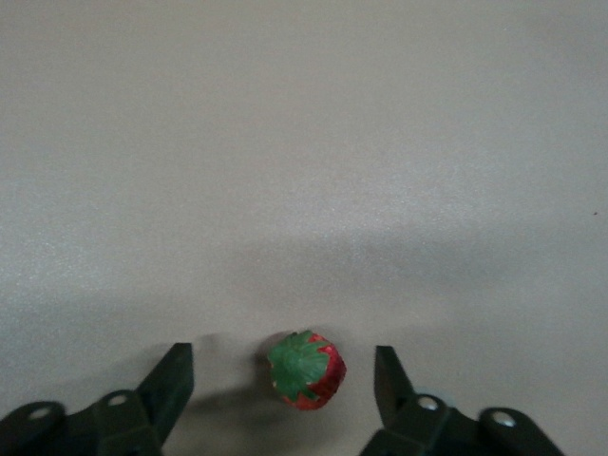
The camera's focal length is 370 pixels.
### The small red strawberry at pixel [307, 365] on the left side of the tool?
No.

